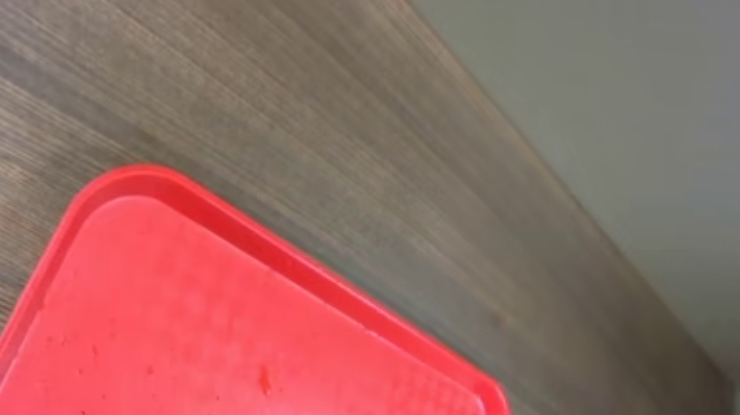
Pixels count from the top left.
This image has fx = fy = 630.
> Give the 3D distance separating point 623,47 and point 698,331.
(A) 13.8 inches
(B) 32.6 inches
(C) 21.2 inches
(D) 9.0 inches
C
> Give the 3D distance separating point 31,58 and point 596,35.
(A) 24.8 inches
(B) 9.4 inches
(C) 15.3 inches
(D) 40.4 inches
C
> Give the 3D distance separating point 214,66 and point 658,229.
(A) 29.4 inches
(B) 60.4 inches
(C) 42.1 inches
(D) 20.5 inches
D
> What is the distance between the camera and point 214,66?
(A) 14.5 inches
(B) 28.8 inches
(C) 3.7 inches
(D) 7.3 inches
A
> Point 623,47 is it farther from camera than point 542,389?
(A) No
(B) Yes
A
